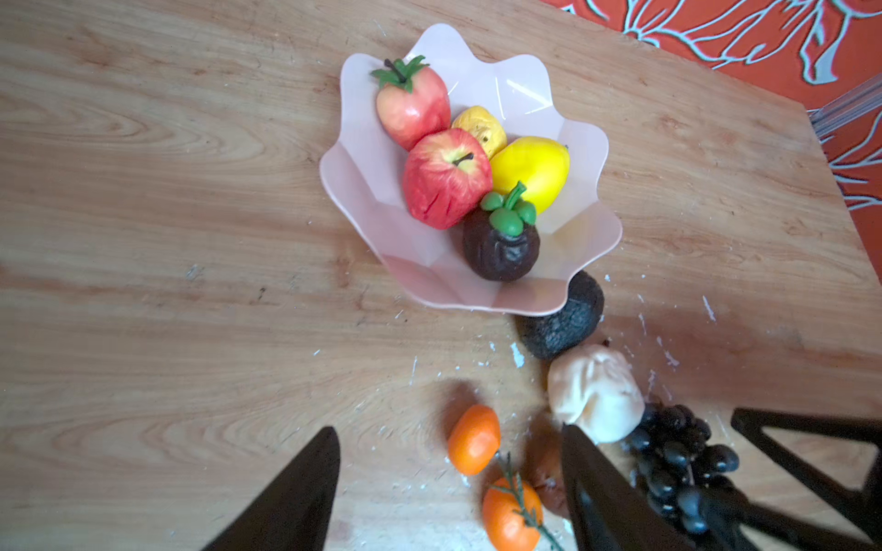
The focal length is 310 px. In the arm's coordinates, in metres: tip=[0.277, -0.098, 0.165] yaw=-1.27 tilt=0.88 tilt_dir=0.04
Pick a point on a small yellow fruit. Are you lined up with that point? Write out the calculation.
Small yellow fruit: at (476, 121)
Where the gripper would land if it went straight down: (386, 415)
Offset right in the picture: about 0.057 m
Offset up in the picture: about 0.222 m
Picture right, in the arm's axes = (cos(yaw), sin(yaw)) = (cos(-1.27), sin(-1.27)) = (0.296, -0.955)
Picture up, in the arm's axes = (-sin(yaw), cos(yaw)) = (0.955, 0.296)
Move = offset right * picture right + offset up * picture up = 0.057 * (0.296, -0.955) + 0.222 * (0.955, 0.296) = (0.229, 0.011) m
New position = tip + move = (0.277, -0.098) + (0.229, 0.011) = (0.506, -0.087) m
Distance to move = sqrt(0.229^2 + 0.011^2) = 0.229 m
Lined up (within 0.02 m)? 0.229 >= 0.02, so no
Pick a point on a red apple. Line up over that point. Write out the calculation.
Red apple: at (448, 180)
Where the gripper would land if it went straight down: (386, 415)
Offset right in the picture: about 0.028 m
Offset up in the picture: about 0.151 m
Picture right, in the arm's axes = (cos(yaw), sin(yaw)) = (cos(-1.27), sin(-1.27)) = (0.296, -0.955)
Picture up, in the arm's axes = (-sin(yaw), cos(yaw)) = (0.955, 0.296)
Move = offset right * picture right + offset up * picture up = 0.028 * (0.296, -0.955) + 0.151 * (0.955, 0.296) = (0.152, 0.018) m
New position = tip + move = (0.277, -0.098) + (0.152, 0.018) = (0.429, -0.080) m
Distance to move = sqrt(0.152^2 + 0.018^2) = 0.153 m
Lined up to begin with (within 0.02 m)? 0.153 >= 0.02, so no
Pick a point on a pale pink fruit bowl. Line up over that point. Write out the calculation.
Pale pink fruit bowl: at (363, 165)
Where the gripper would land if it went straight down: (386, 415)
Offset right in the picture: about -0.033 m
Offset up in the picture: about 0.173 m
Picture right, in the arm's axes = (cos(yaw), sin(yaw)) = (cos(-1.27), sin(-1.27)) = (0.296, -0.955)
Picture up, in the arm's axes = (-sin(yaw), cos(yaw)) = (0.955, 0.296)
Move = offset right * picture right + offset up * picture up = -0.033 * (0.296, -0.955) + 0.173 * (0.955, 0.296) = (0.155, 0.083) m
New position = tip + move = (0.277, -0.098) + (0.155, 0.083) = (0.432, -0.015) m
Distance to move = sqrt(0.155^2 + 0.083^2) = 0.176 m
Lined up to begin with (within 0.02 m)? 0.176 >= 0.02, so no
